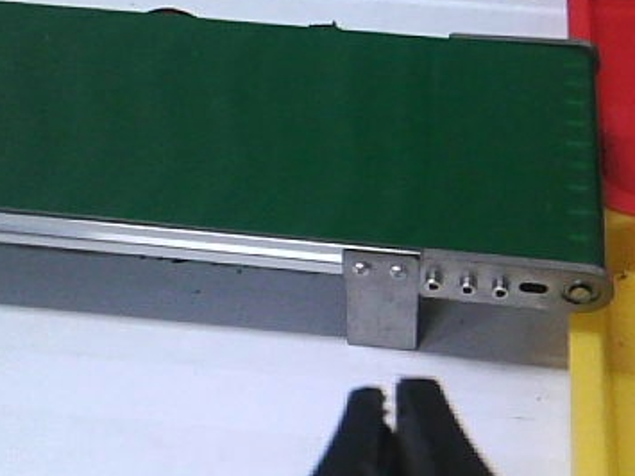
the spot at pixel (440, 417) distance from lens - 4.0 inches
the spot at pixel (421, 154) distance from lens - 15.9 inches
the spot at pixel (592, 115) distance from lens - 16.4 inches
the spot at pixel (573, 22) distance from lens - 20.8 inches
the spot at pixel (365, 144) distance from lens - 16.2 inches
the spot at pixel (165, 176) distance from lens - 15.9 inches
